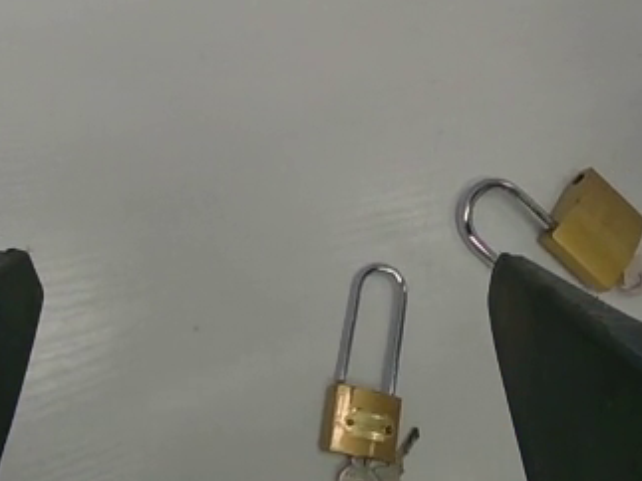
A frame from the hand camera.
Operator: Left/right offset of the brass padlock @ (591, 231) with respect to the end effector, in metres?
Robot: right: 0.147
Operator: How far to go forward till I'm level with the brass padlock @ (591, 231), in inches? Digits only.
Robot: 5.2
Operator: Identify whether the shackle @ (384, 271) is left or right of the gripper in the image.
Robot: right
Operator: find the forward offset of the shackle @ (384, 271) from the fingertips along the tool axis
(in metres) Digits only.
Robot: 0.100
